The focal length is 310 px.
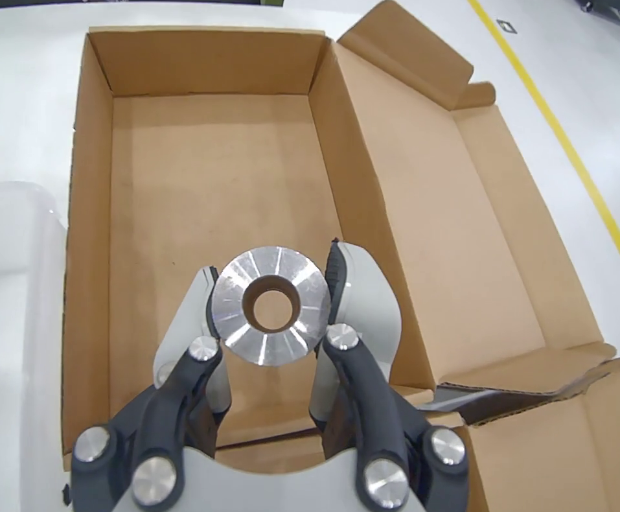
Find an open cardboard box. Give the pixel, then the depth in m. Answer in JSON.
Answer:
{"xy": [203, 153], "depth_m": 0.292}

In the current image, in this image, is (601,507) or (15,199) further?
(601,507)

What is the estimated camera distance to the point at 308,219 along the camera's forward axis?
0.29m

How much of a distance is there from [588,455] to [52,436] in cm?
42.1

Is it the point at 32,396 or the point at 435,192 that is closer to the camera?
the point at 32,396

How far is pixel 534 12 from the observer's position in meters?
2.09

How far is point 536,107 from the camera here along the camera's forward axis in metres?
1.58

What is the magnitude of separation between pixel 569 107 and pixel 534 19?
2.732ft

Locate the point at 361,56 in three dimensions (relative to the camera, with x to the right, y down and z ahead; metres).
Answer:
(0.050, -0.198, 0.314)

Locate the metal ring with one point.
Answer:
(300,291)

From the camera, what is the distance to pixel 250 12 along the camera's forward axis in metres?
0.39

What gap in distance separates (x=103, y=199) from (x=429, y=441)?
27.2 cm

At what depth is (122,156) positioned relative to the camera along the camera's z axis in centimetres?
27.3

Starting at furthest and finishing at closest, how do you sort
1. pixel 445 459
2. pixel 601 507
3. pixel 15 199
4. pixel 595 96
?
pixel 595 96 → pixel 601 507 → pixel 15 199 → pixel 445 459

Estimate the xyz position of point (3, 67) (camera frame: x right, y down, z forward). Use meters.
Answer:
(-0.318, -0.198, 0.284)

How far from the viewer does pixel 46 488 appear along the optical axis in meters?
0.12

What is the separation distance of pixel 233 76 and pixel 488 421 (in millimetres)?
358

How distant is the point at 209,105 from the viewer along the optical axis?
0.31 metres

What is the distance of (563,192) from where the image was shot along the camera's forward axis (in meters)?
1.37
